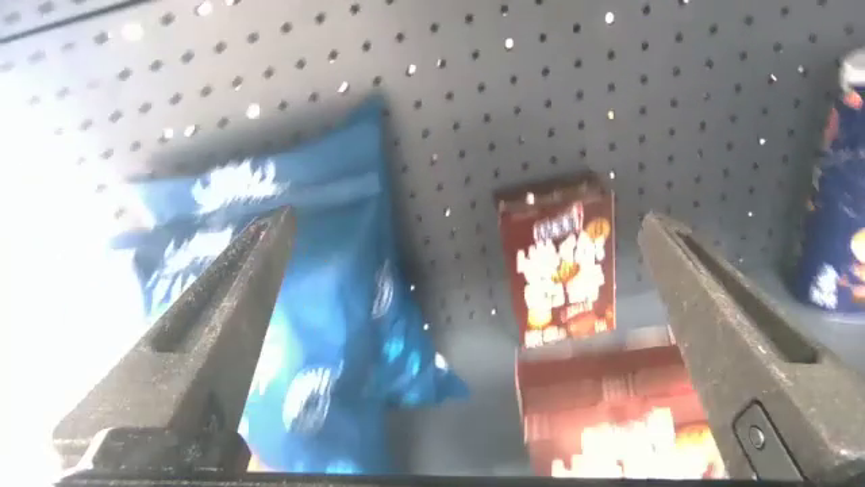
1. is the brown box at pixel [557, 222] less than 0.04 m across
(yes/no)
no
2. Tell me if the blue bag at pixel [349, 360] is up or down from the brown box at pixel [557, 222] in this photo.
down
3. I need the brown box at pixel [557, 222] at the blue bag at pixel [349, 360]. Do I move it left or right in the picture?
left
